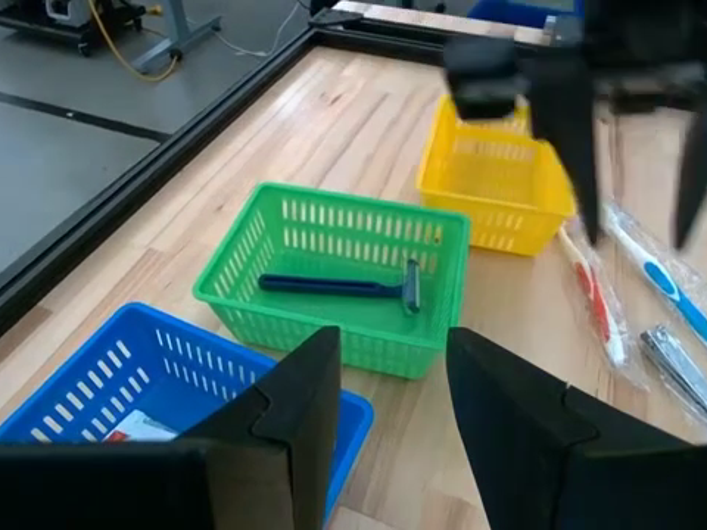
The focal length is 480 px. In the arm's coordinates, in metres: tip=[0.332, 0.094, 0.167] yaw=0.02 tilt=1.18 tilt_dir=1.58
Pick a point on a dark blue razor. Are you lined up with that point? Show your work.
Dark blue razor: at (342, 287)
Spot straight below the gripper: below the image
Offset right in the image ≈ -0.016 m
Offset up in the image ≈ 0.172 m
Image right, in the arm's axes = (cos(yaw), sin(yaw)) = (cos(0.02), sin(0.02)) = (1.000, 0.020)
Image up, in the arm's axes = (-sin(yaw), cos(yaw)) = (-0.020, 1.000)
Move = offset right * image right + offset up * image up = -0.016 * (1.000, 0.020) + 0.172 * (-0.020, 1.000) = (-0.019, 0.172) m
Target = tip + move = (0.332, 0.094) + (-0.019, 0.172) = (0.313, 0.266) m
Distance to move = sqrt((-0.019)^2 + 0.172^2) = 0.173 m
Lined up (within 0.02 m)? 0.173 >= 0.02, so no
